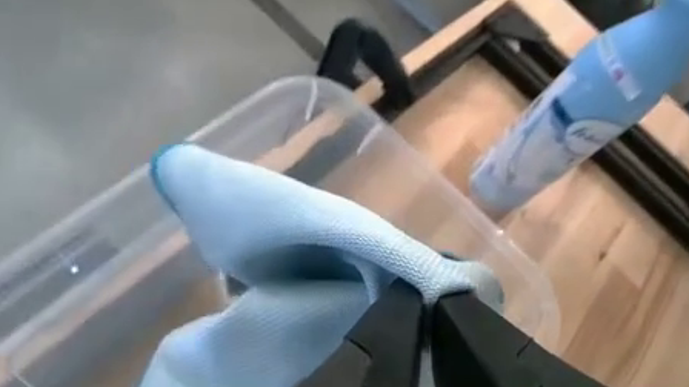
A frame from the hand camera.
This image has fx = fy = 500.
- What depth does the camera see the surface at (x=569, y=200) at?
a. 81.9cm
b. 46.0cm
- b
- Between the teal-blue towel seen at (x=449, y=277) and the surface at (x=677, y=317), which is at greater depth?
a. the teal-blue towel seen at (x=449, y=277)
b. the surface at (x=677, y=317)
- b
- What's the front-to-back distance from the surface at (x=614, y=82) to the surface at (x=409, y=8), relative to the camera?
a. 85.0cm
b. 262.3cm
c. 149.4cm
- c
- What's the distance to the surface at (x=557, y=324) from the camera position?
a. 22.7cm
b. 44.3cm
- a
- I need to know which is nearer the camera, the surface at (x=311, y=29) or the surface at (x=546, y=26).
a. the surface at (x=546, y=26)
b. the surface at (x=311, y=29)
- a
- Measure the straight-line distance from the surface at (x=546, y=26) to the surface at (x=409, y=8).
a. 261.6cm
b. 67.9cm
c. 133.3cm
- c
